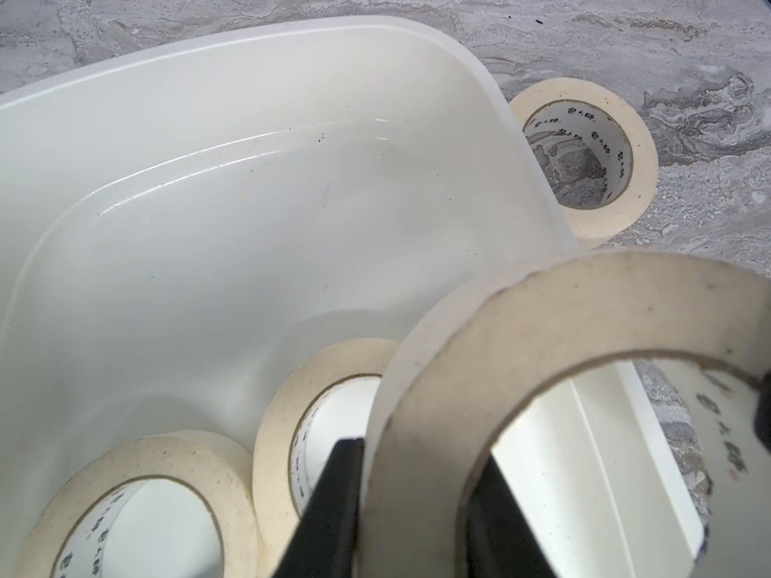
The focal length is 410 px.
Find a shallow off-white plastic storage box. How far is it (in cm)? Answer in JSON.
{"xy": [213, 205], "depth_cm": 29.1}
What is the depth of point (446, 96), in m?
0.26
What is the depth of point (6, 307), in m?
0.24
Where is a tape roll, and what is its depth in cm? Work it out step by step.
Position in the image: (565, 110)
Edges: (558, 77), (631, 223)
Size in the image = sqrt((631 - 558)^2 + (223 - 77)^2) = 163 px
Physical size ≈ 11.2 cm
Distance = focal length * physical size / size in the image = 410 * 11.2 / 163 = 28.2 cm
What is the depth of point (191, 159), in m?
0.29
